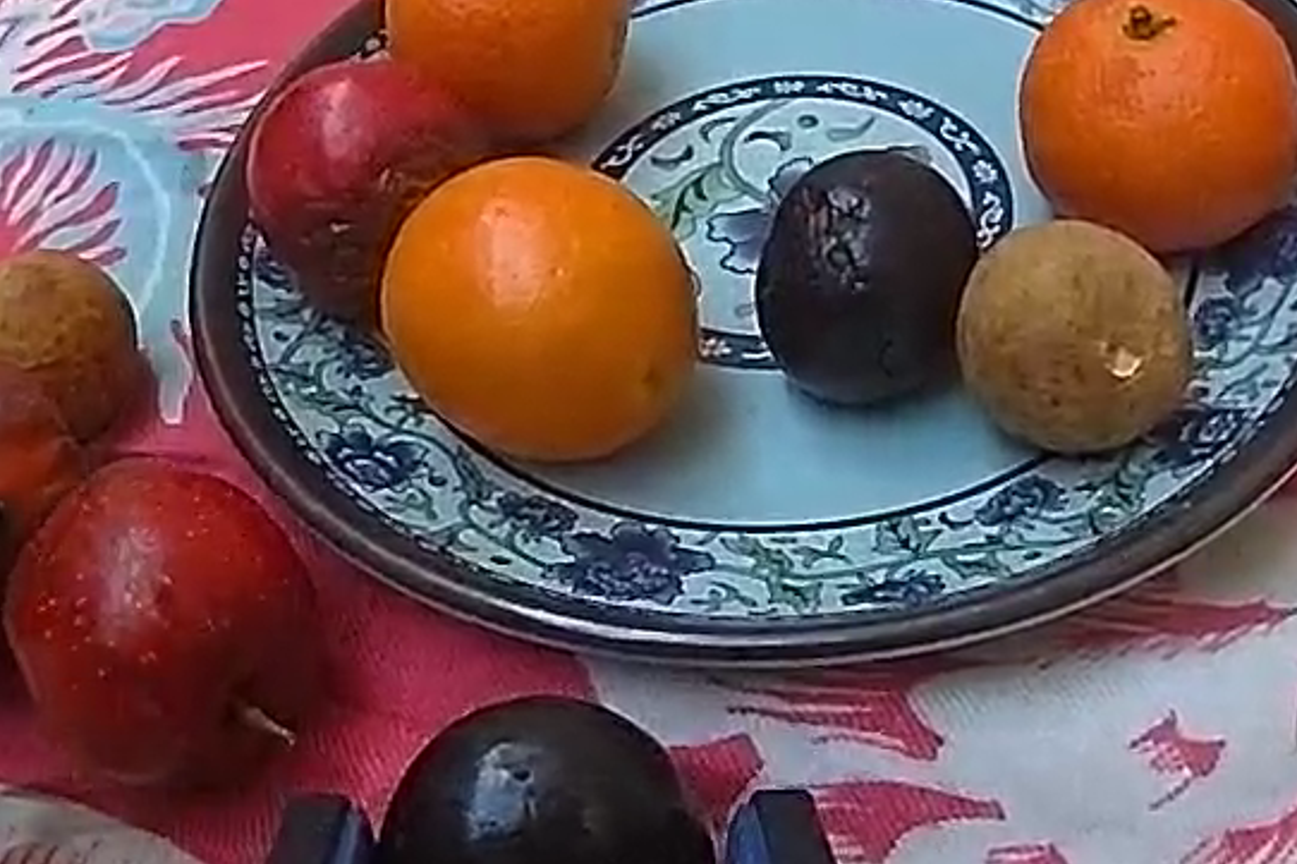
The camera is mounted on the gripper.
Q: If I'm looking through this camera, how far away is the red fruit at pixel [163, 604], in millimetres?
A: roughly 132 mm
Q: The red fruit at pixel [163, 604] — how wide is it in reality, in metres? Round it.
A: roughly 0.03 m
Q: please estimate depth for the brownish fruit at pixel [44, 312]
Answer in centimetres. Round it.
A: roughly 17 cm
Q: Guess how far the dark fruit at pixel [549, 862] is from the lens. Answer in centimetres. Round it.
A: roughly 11 cm
